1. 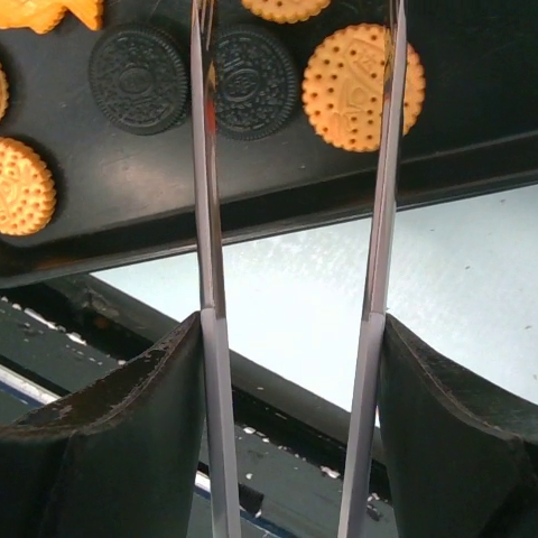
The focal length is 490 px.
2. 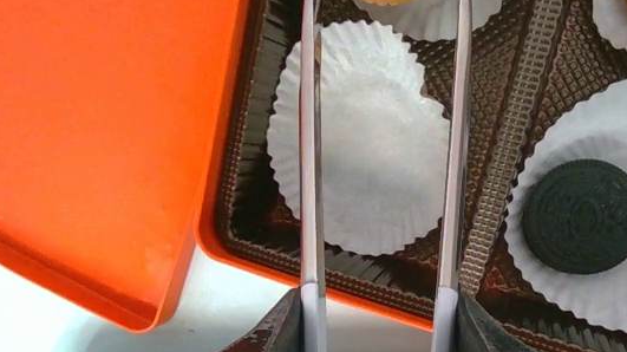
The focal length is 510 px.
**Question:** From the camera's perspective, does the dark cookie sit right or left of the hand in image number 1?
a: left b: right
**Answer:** a

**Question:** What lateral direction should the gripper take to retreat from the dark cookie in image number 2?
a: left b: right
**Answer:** a

